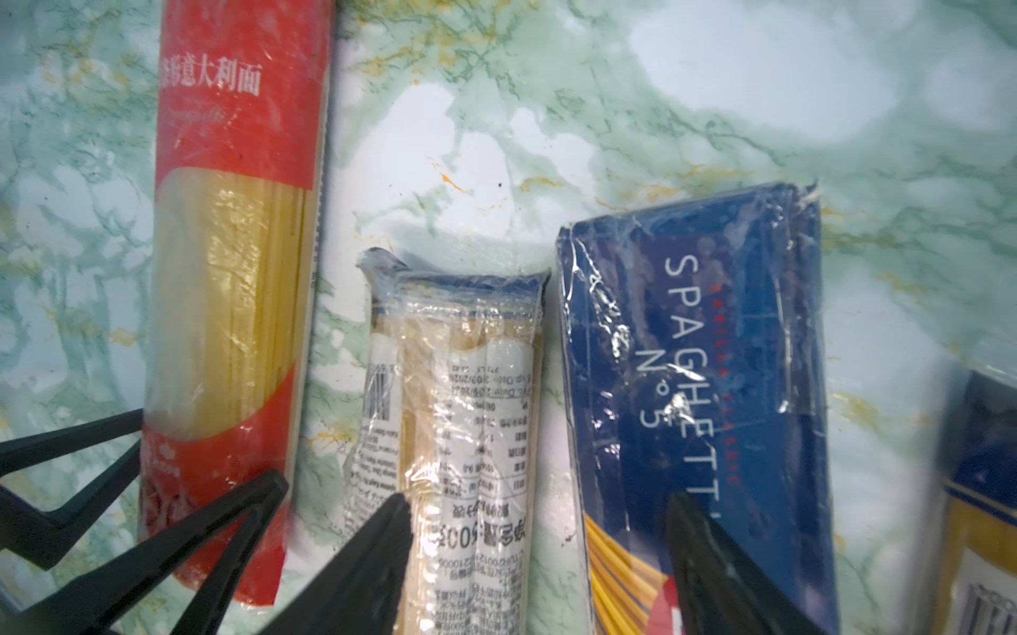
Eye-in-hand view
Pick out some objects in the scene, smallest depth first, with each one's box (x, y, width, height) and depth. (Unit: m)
1. blue spaghetti package: [557, 184, 281, 451]; 0.100 m
2. clear pasta package: [343, 249, 206, 386]; 0.127 m
3. clear pasta package: [139, 0, 195, 605]; 0.147 m

